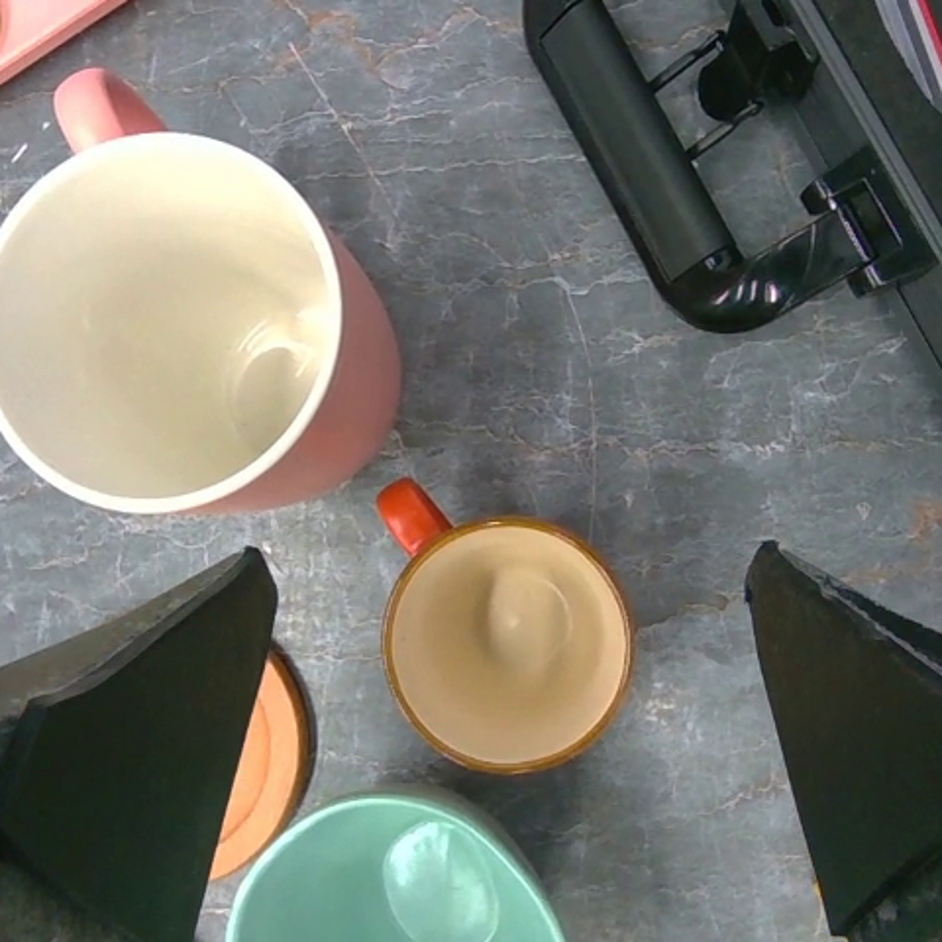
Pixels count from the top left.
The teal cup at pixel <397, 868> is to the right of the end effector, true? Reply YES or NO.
NO.
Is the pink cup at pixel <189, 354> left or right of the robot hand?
Left, as far as I can tell.
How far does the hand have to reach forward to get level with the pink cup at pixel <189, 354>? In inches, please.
About 4.1 in along the axis.
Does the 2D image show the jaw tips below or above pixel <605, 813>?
In the 2D image, the jaw tips are above pixel <605, 813>.
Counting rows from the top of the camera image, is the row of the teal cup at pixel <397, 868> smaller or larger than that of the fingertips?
The row number is larger for the teal cup at pixel <397, 868>.
